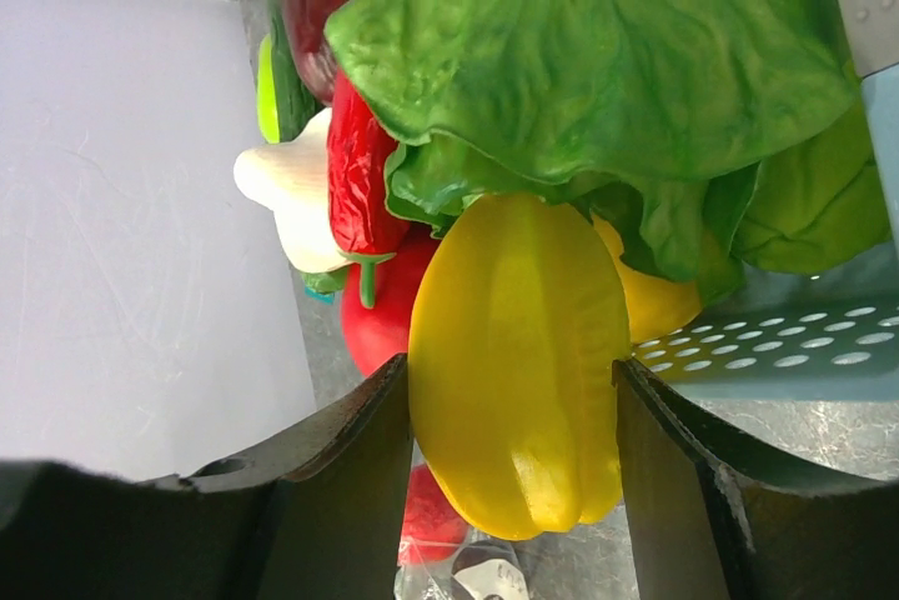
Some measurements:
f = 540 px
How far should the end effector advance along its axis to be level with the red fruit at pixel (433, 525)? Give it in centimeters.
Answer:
4.5 centimetres.
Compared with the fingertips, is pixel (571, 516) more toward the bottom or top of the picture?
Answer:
Bottom.
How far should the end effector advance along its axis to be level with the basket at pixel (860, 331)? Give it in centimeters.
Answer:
0.6 centimetres.
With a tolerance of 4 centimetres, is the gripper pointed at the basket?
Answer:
No.
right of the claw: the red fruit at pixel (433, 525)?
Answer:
No.
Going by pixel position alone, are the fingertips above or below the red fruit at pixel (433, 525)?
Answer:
Above.
